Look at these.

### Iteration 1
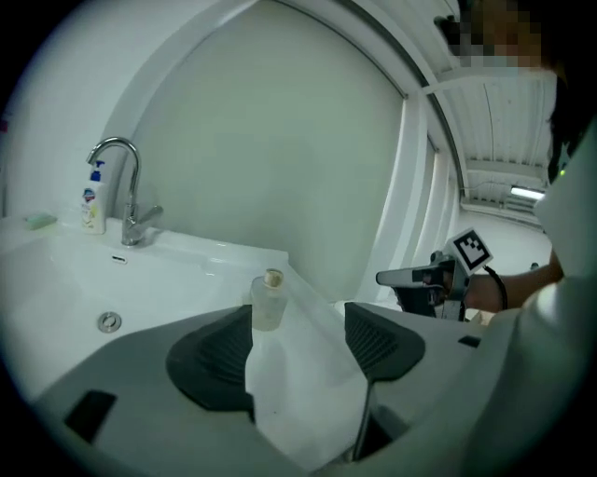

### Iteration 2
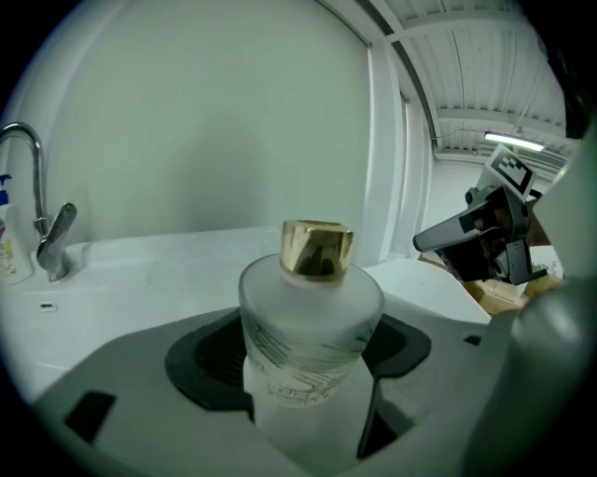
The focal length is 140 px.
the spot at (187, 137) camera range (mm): 290
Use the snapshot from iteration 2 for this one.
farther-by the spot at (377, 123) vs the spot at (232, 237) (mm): 516
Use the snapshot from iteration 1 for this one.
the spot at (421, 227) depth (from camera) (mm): 1509
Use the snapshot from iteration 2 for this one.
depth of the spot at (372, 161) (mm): 930
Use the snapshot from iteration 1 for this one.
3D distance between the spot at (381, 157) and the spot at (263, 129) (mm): 883
